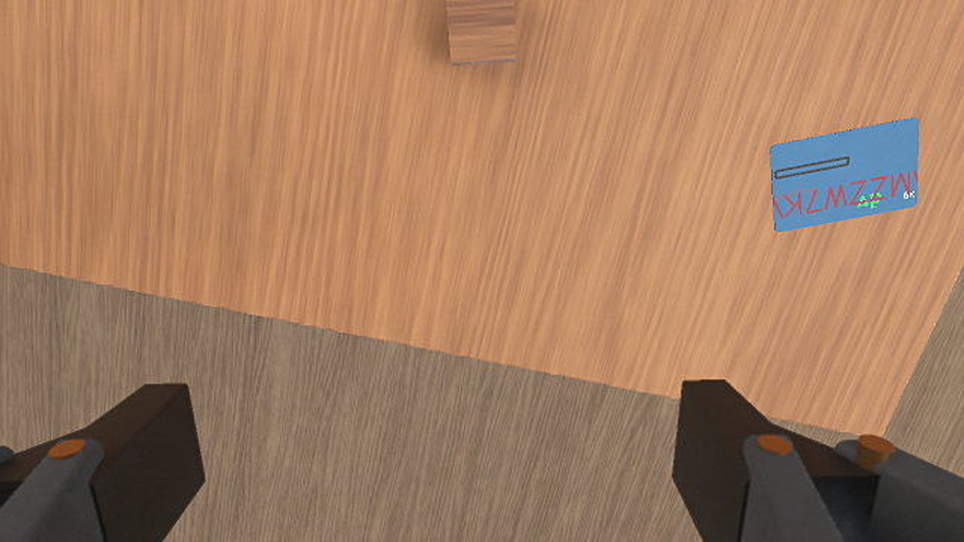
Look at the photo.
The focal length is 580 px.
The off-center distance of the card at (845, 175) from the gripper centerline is 22.7 centimeters right.
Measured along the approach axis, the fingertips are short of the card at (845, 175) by 25.0 centimeters.
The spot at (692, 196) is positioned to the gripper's right.
